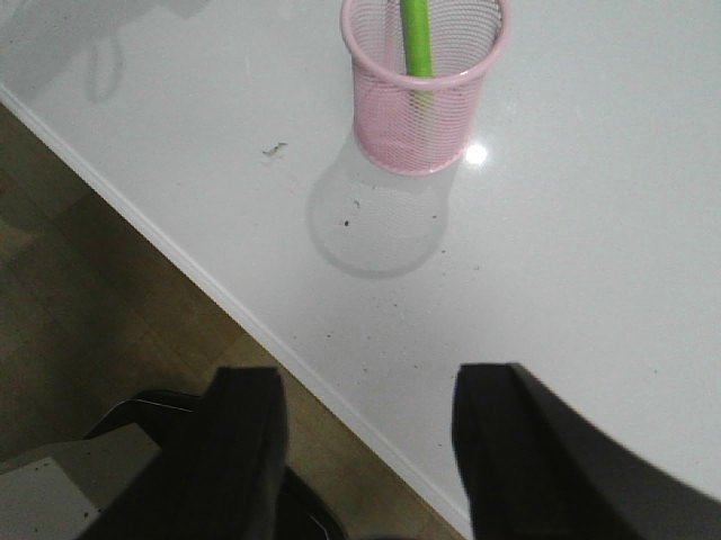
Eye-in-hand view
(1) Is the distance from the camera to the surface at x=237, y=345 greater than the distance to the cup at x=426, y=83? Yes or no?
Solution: yes
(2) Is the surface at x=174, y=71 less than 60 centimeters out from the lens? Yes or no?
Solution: yes
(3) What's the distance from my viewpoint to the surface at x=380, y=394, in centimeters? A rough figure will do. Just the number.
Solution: 32
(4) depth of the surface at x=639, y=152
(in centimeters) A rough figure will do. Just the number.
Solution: 38
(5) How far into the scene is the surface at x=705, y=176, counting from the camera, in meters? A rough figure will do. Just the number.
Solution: 0.37
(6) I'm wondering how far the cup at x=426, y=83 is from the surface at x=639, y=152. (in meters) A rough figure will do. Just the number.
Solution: 0.18
